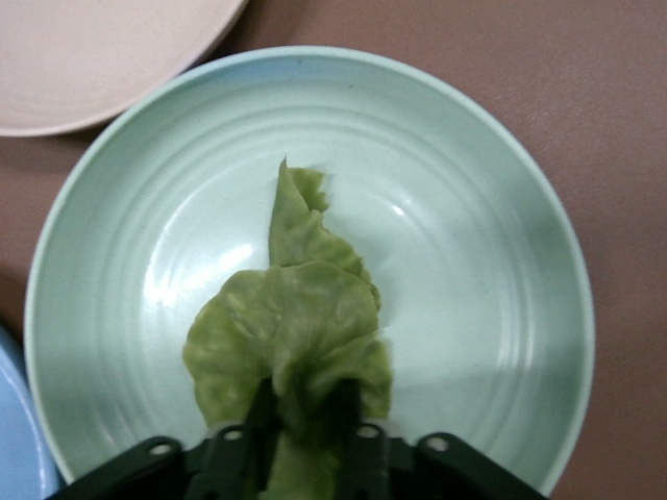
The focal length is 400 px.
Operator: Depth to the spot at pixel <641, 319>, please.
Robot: I'd estimate 15.1 cm.
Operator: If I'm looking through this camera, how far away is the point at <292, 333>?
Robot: Looks like 13.3 cm.
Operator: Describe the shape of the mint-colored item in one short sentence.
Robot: It is round with a raised rim and faint concentric rings.
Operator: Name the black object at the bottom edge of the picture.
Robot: a robot gripper
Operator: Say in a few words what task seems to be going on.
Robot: picking up or placing lettuce
